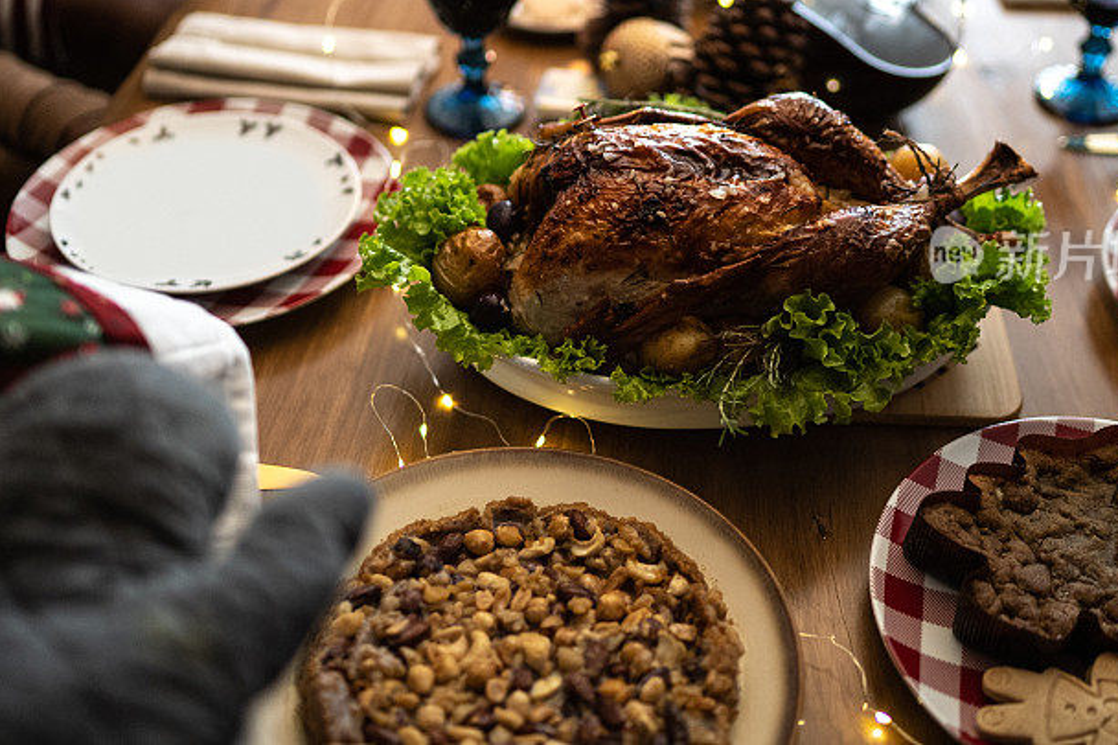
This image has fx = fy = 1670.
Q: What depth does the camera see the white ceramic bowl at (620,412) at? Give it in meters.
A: 1.048
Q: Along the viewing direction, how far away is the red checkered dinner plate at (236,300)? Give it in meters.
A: 1.135
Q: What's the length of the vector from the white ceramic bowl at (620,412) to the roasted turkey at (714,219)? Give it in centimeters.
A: 13.5
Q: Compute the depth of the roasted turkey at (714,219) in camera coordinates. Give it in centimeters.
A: 102.8
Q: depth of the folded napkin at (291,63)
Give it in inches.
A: 52.9
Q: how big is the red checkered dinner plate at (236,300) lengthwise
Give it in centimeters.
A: 24.8
